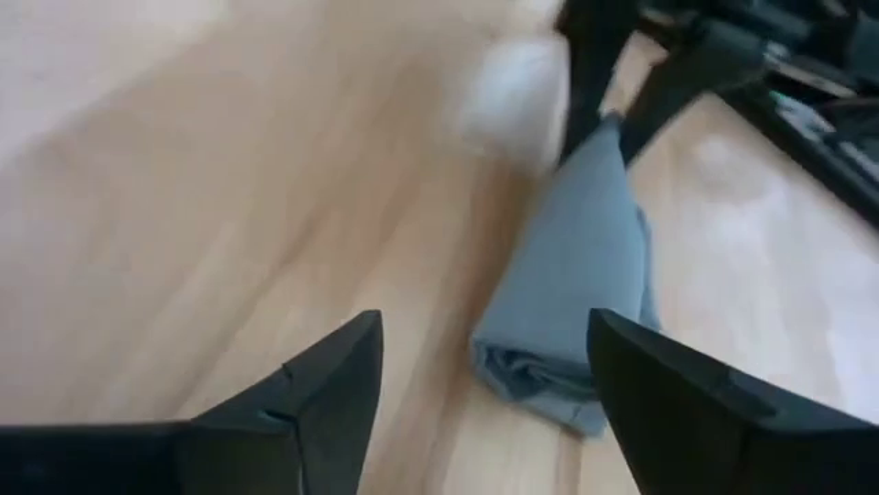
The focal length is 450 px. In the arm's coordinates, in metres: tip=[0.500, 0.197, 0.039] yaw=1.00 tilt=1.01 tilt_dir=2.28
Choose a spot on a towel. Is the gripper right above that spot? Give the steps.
Towel: pixel (584, 261)
Where the gripper would land: (416, 377)
Offset right in the picture ≈ 0.054 m
Offset up in the picture ≈ 0.042 m
Picture right, in the arm's axes = (cos(yaw), sin(yaw)) = (cos(1.00), sin(1.00)) = (0.540, 0.841)
Picture up, in the arm's axes = (-sin(yaw), cos(yaw)) = (-0.841, 0.540)
Move = offset right · picture right + offset up · picture up = 0.054 · (0.540, 0.841) + 0.042 · (-0.841, 0.540) = (-0.006, 0.068) m
New position = tip + move = (0.500, 0.197) + (-0.006, 0.068) = (0.494, 0.265) m
Length of the move = √((-0.006)² + 0.068²) = 0.068 m
Lined up (within 0.02 m)? 0.068 ≥ 0.02, so no
